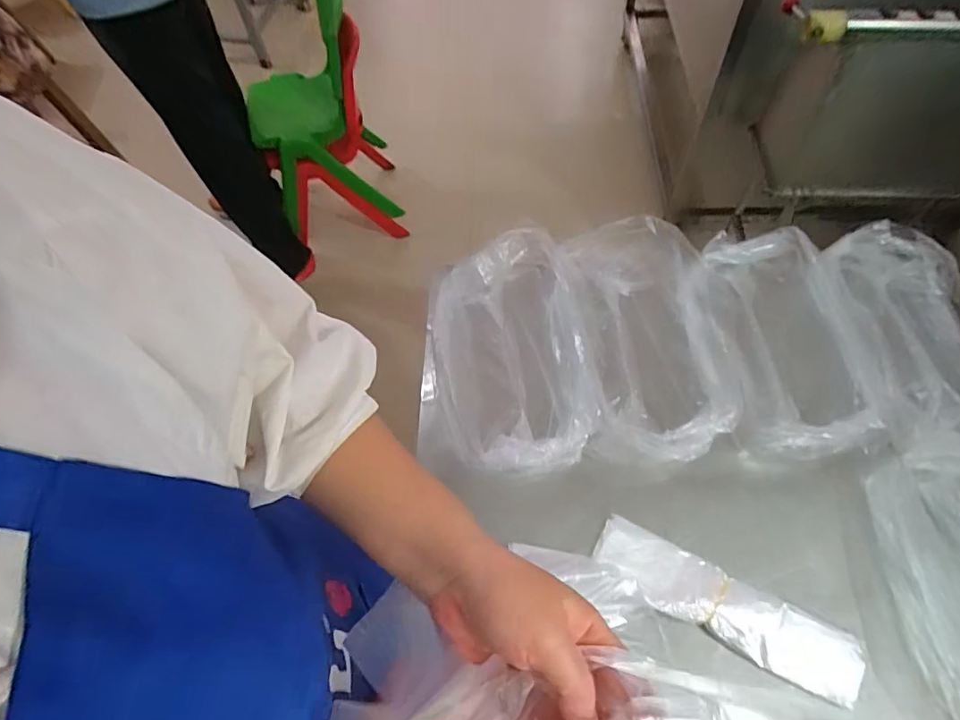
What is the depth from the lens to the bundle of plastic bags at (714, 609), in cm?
59.9
